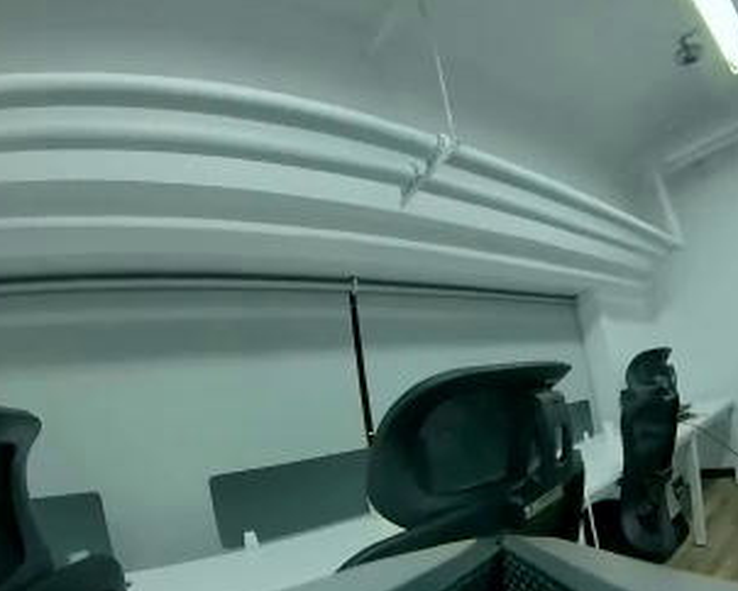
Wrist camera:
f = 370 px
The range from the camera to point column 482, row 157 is 1.38 metres.
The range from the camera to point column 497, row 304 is 2.14 metres.
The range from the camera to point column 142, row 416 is 1.32 metres.
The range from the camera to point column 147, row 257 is 1.41 metres.
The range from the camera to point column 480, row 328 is 2.03 metres.
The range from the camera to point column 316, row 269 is 1.71 metres.
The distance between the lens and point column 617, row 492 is 1.01 metres.
